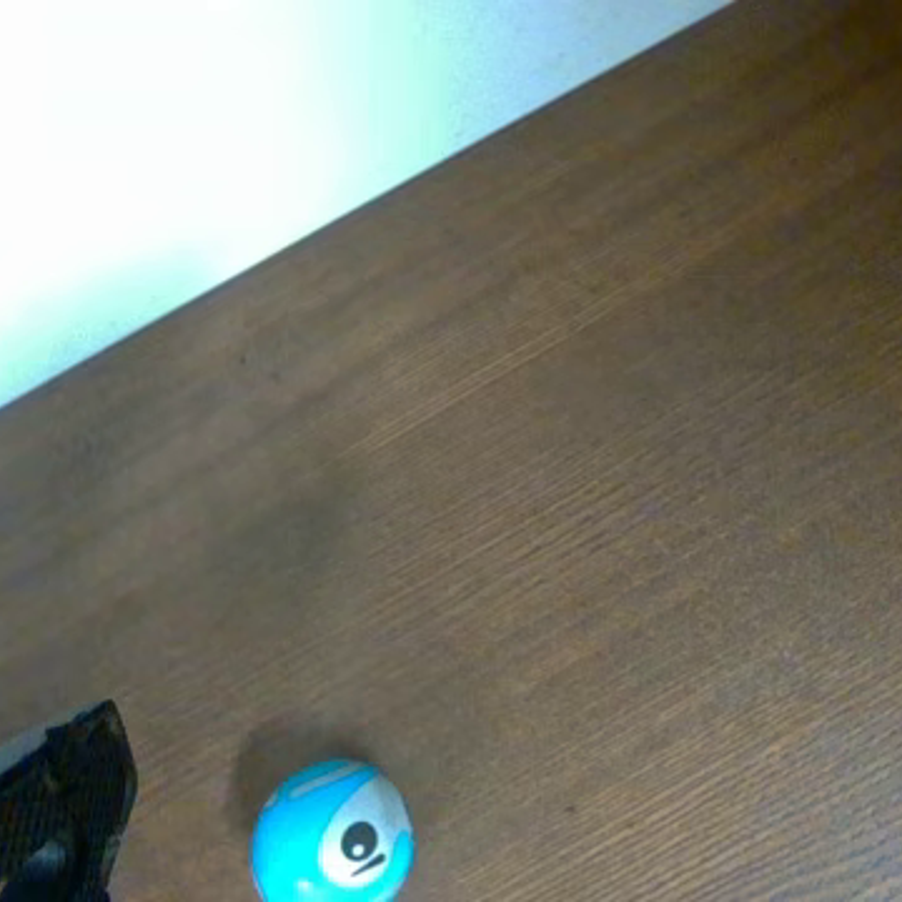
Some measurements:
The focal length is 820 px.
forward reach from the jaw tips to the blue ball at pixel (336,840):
0.127 metres
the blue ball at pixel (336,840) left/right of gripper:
left
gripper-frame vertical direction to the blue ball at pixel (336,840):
down
